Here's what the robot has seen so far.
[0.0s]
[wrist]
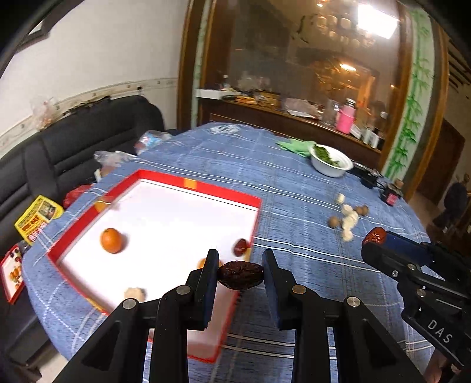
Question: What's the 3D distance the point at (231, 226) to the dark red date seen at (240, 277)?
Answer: 176 mm

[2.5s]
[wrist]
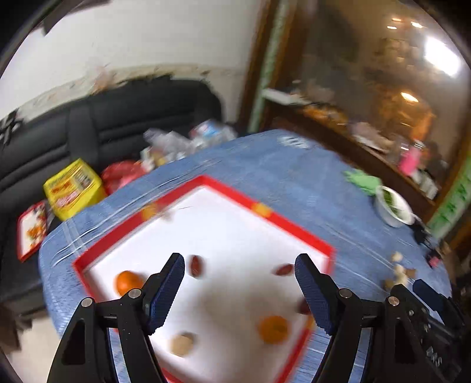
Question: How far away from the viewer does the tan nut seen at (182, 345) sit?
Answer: 131 mm

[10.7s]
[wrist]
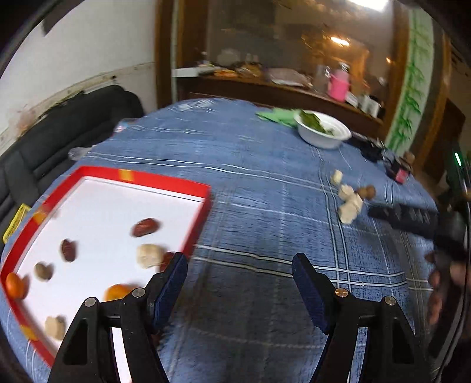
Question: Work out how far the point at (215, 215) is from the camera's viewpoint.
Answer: 214 mm

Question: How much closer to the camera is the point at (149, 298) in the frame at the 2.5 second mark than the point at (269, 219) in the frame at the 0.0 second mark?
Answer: 246 mm

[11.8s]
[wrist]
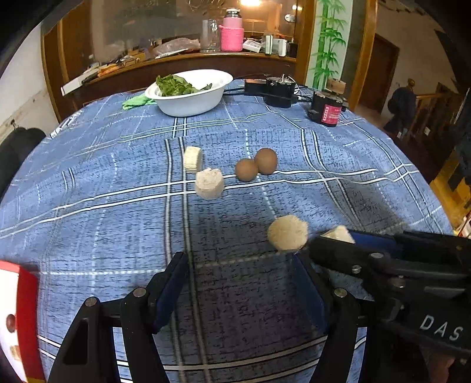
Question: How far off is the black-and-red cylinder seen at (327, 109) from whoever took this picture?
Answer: 244 mm

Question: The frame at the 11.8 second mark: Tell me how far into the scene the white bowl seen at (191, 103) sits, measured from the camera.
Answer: 229 mm

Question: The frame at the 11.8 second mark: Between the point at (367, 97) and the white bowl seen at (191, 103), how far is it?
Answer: 4290 mm

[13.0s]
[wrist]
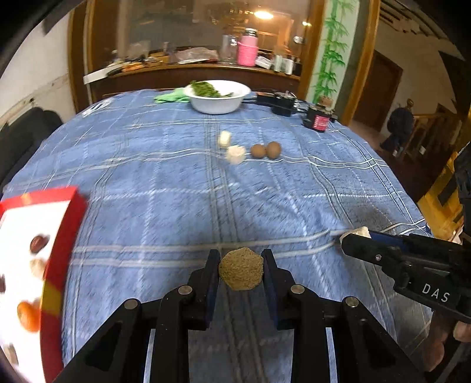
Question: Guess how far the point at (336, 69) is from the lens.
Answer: 588 mm

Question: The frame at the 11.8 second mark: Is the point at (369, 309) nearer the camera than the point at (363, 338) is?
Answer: Yes

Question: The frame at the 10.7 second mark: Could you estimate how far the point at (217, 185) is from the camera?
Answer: 254 mm

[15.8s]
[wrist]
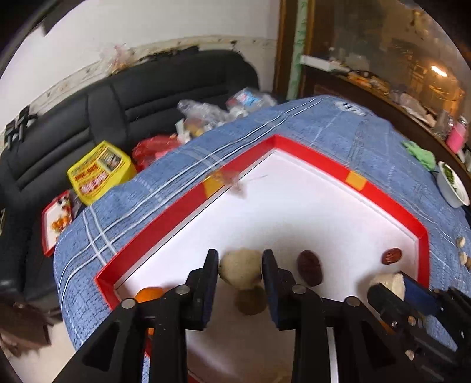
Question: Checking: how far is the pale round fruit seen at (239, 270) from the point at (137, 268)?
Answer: 91 mm

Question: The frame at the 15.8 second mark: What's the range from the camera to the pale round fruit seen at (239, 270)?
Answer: 103 mm

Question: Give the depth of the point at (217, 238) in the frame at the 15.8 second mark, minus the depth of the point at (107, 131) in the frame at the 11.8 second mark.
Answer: -90 mm

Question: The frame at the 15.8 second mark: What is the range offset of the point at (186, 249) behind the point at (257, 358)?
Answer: 52 mm

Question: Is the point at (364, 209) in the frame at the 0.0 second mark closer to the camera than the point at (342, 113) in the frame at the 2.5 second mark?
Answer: Yes

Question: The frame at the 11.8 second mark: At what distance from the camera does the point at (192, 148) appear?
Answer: 163 mm

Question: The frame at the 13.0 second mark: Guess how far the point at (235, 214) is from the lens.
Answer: 182 mm

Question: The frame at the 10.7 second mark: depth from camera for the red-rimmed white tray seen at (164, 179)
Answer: 220 mm

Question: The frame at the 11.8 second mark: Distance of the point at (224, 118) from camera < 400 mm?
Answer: Yes

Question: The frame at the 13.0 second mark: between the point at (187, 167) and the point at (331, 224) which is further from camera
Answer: The point at (187, 167)

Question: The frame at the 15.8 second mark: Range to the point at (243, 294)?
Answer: 120 mm

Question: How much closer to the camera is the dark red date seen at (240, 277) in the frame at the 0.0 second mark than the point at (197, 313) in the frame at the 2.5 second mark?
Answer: 59 mm

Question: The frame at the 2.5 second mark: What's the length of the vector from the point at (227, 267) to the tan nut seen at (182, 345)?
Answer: 113 mm

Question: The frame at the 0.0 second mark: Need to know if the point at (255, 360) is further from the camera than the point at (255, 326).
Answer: No

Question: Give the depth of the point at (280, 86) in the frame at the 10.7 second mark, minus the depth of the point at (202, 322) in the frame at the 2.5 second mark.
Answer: 489 mm

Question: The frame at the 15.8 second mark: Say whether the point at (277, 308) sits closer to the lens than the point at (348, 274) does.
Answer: Yes

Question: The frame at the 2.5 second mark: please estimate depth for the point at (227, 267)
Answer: 221 mm

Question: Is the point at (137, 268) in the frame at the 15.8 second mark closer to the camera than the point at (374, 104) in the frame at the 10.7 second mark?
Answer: Yes

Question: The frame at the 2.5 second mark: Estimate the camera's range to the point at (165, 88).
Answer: 862 mm

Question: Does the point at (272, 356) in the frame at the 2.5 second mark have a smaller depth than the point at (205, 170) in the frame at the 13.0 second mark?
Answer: Yes

